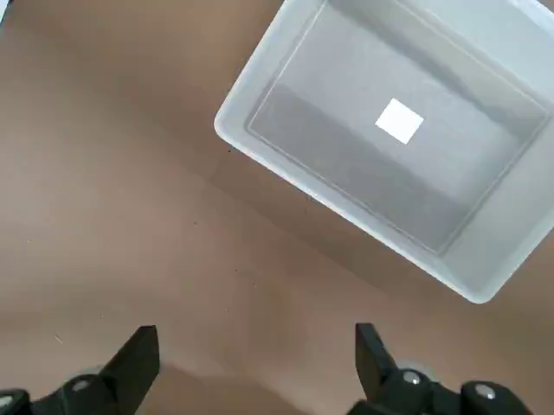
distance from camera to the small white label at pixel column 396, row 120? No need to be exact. approx. 391 mm
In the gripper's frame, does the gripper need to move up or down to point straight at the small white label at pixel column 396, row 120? up
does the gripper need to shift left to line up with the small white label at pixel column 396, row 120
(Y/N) N
